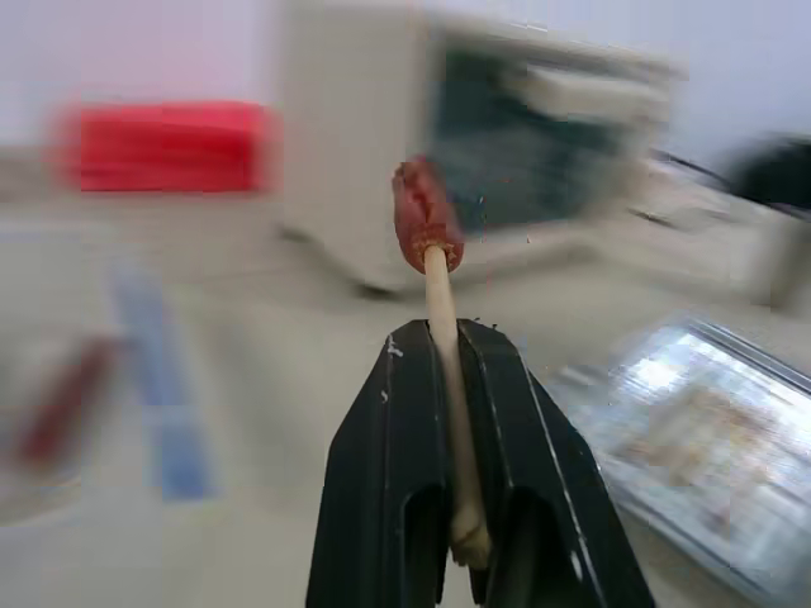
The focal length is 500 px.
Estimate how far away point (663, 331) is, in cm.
35.3
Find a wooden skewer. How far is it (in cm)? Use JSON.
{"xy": [446, 367], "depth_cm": 8.4}
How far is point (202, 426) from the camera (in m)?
0.23
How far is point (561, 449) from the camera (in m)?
0.06
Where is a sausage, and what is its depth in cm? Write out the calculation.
Pixel: (426, 217)
Edge pixels: (395, 229), (450, 207)
Apparent size = √((450 − 395)² + (229 − 207)²) = 59 px
True size ≈ 1.7 cm
Distance = focal length × true size ÷ apparent size = 500 × 1.7 ÷ 59 = 14.4 cm
